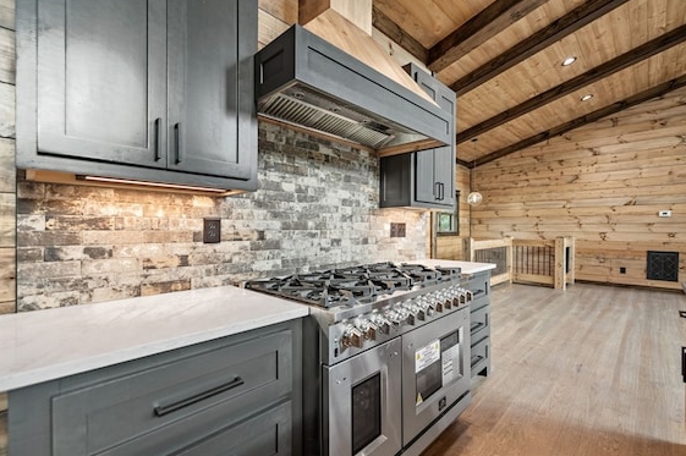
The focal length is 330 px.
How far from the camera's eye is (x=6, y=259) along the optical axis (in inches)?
46.2

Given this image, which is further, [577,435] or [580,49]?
[580,49]

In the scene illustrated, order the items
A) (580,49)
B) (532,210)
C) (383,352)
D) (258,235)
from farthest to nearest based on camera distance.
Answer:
1. (532,210)
2. (580,49)
3. (258,235)
4. (383,352)

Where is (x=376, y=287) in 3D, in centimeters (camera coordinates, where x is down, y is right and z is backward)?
(29, 16, -161)

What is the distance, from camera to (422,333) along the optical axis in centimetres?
171

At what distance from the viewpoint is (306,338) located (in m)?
1.31

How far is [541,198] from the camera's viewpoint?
25.8 ft

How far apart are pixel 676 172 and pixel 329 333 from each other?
8147mm

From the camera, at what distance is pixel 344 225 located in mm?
2441

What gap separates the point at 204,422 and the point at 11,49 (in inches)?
56.2

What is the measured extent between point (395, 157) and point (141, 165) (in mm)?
1893

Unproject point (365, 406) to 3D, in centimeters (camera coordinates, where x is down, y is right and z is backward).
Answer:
(79, 10, -145)

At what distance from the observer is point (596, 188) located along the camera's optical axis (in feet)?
23.3

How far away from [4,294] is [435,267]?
2320 millimetres

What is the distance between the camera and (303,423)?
1288mm

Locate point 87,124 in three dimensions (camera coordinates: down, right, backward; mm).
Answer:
(-333, -822, -1087)

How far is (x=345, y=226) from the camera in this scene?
245 centimetres

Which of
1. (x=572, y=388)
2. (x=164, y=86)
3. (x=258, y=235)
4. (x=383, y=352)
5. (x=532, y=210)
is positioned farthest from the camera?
(x=532, y=210)

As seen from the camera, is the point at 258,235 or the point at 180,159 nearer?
the point at 180,159

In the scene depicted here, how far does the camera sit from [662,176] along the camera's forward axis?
6371 millimetres

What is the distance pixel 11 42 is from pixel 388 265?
215 centimetres

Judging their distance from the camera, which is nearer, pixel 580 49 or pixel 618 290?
pixel 580 49

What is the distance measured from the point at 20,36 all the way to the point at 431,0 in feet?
10.6
